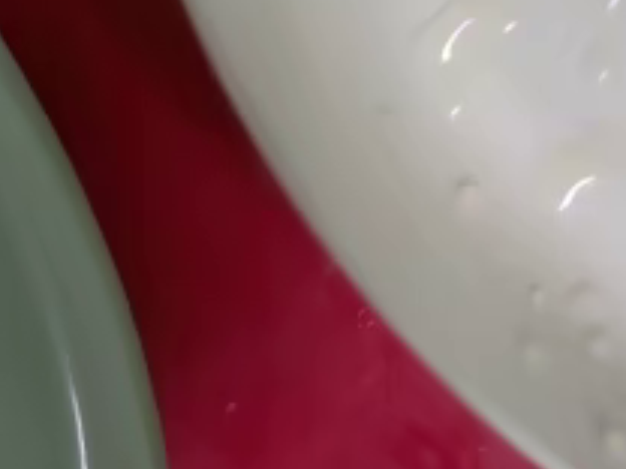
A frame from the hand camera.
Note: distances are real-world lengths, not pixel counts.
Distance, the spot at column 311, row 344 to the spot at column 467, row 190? 2.4 cm
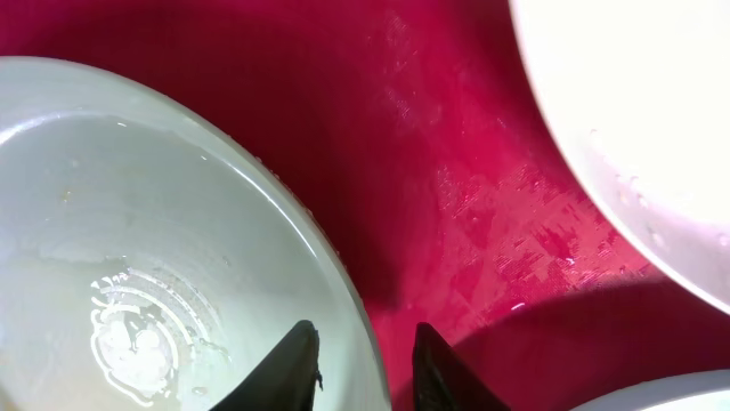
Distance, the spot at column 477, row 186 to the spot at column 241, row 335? 8.6 cm
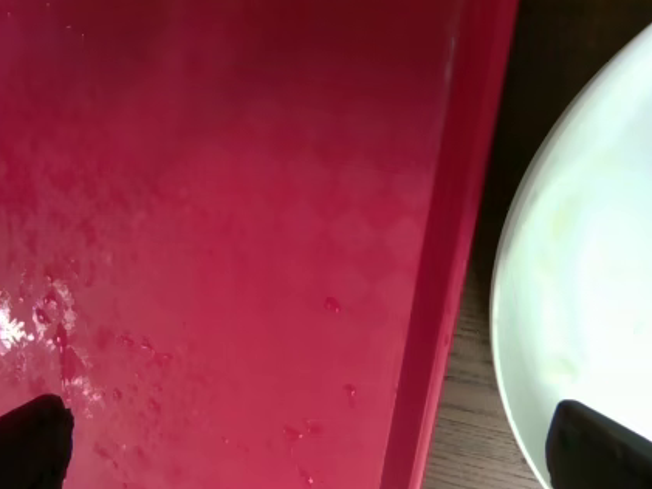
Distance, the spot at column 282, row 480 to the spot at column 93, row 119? 15.8 cm
